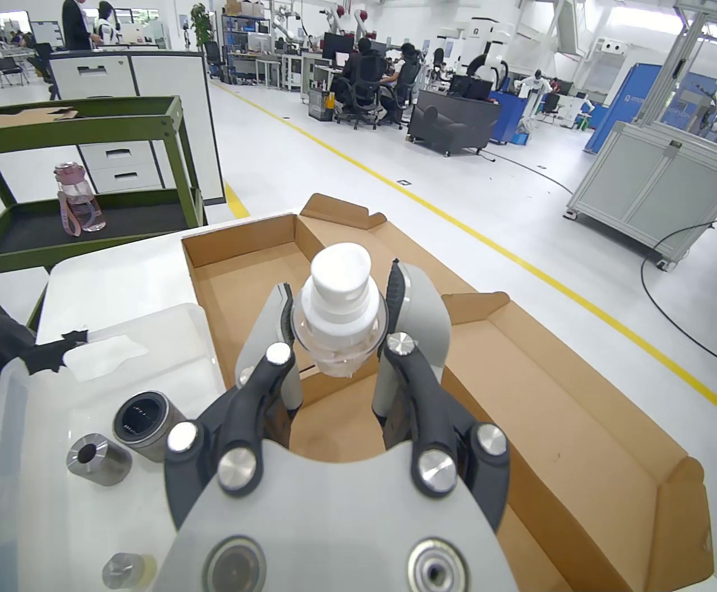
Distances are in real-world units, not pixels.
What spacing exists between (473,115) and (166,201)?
12.151 feet

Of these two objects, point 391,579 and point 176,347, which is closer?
point 391,579

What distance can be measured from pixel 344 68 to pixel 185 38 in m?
4.007

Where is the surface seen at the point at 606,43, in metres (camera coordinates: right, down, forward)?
(5.552, -5.193, 4.914)

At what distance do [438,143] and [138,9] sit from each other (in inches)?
246.58

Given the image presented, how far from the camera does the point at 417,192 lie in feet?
8.025

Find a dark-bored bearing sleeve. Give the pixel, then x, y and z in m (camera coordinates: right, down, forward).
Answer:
(145,417), at (-0.212, 0.137, 0.270)

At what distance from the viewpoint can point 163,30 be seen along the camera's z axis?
4787mm

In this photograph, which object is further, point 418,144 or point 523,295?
point 418,144

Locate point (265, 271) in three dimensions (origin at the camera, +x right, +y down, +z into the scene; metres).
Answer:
(-0.158, -0.026, 0.508)

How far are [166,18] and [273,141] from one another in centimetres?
472.5

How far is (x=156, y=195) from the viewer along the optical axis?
103.3cm

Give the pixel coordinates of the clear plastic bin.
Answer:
[112, 347]

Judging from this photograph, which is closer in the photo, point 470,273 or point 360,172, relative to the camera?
point 470,273

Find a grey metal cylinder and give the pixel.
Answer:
[97,457]

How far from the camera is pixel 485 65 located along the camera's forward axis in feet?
9.925

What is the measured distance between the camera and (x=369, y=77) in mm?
3700

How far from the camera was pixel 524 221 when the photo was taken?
2.277m

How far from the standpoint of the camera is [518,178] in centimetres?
323.1

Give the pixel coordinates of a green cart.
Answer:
(97, 132)

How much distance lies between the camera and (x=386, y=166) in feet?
9.538
